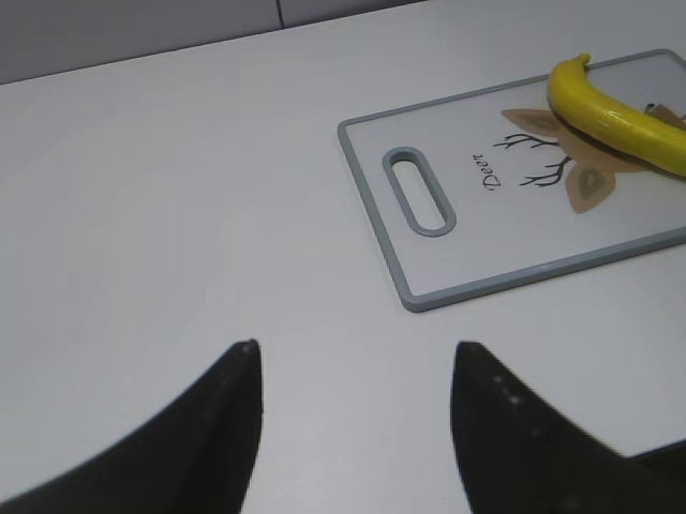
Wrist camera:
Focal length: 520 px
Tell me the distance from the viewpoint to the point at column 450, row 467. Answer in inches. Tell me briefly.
Estimated at 12.6 inches.
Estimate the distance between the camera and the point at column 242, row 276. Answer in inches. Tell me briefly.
Around 16.5 inches.
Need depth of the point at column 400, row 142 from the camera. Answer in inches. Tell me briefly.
Looks like 19.7 inches.
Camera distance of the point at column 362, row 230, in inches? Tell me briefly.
About 17.4 inches.
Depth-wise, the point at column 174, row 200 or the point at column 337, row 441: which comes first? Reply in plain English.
The point at column 337, row 441, by the look of it.
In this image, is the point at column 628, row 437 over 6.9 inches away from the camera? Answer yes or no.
yes
